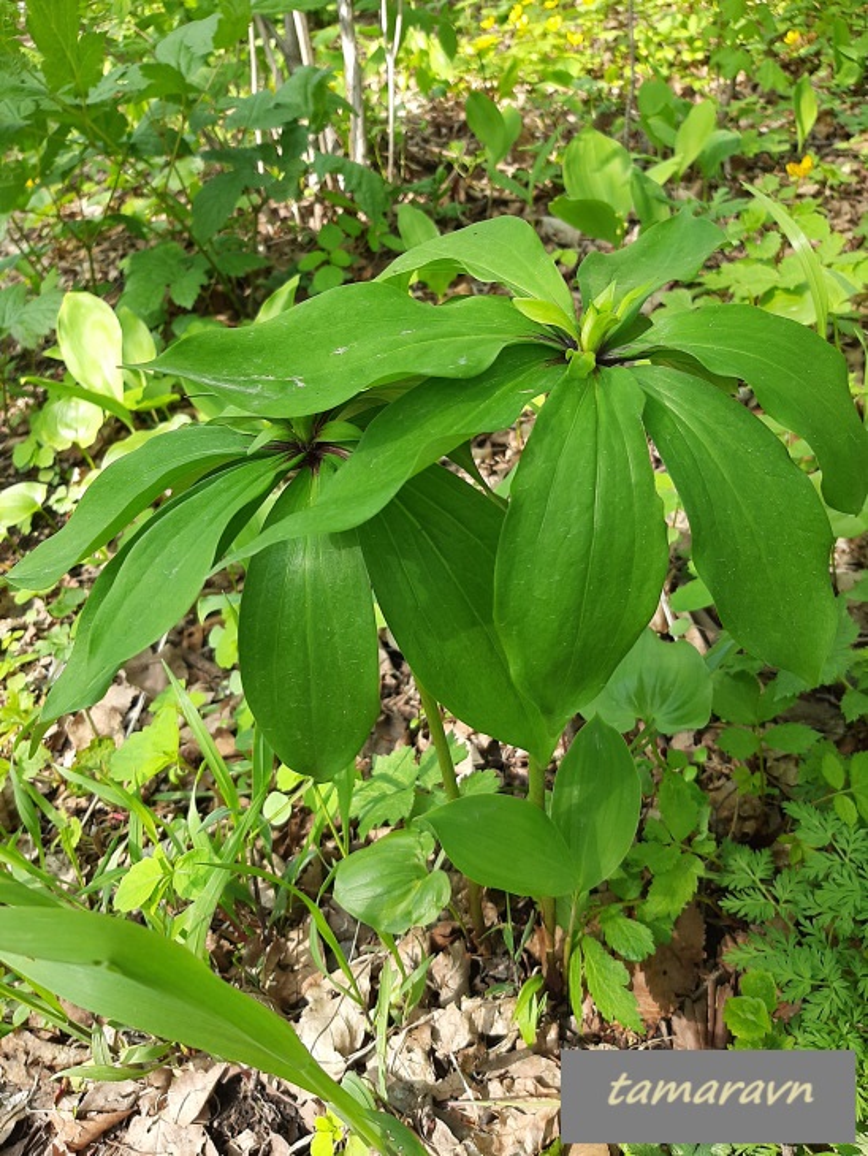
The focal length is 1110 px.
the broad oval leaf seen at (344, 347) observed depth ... 15 in
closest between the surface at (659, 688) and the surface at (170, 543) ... The surface at (170, 543)
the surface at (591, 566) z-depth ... 14 in
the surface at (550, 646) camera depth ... 15 in
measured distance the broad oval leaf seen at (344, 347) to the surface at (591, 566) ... 5 in
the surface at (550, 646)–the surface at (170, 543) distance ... 6 in
